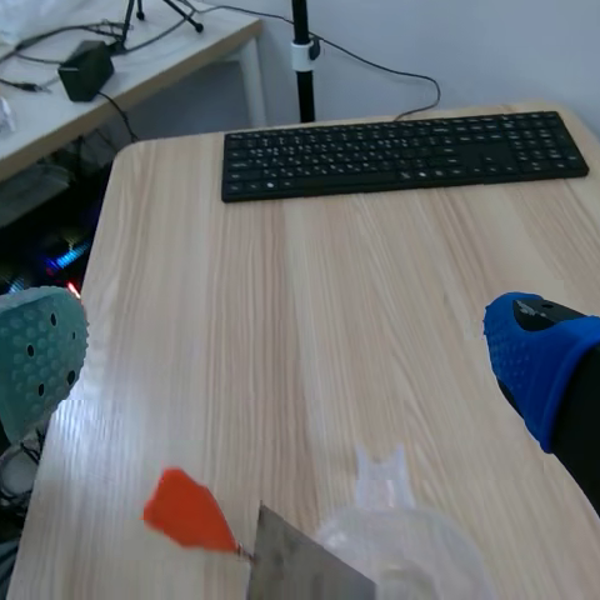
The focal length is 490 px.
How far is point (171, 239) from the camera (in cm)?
51.1
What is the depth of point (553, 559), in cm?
30.9
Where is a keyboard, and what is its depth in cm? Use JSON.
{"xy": [405, 153], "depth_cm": 57.3}
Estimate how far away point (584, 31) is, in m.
0.580
